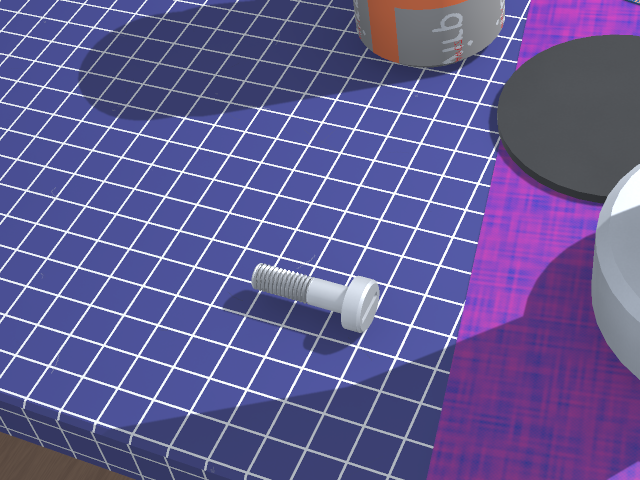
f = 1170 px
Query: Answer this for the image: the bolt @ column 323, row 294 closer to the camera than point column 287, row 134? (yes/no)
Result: Yes.
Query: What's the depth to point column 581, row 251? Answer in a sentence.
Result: Point column 581, row 251 sits about 41.9cm away.
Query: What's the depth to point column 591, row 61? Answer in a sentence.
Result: The camera is 47.9cm from point column 591, row 61.
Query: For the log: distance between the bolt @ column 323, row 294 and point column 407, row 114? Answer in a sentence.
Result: My estimate is 10.8cm.
